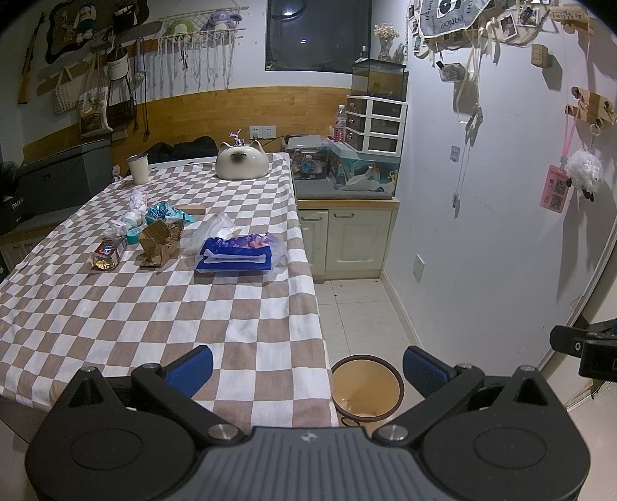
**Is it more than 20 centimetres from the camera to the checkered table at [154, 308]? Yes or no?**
yes

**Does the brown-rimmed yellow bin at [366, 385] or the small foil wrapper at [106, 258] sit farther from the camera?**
Farther: the brown-rimmed yellow bin

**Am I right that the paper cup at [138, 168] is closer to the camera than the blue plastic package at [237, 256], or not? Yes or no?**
no

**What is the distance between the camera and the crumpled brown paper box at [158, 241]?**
48.4 centimetres.

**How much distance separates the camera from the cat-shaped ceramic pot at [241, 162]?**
I'd say 82.2 centimetres.

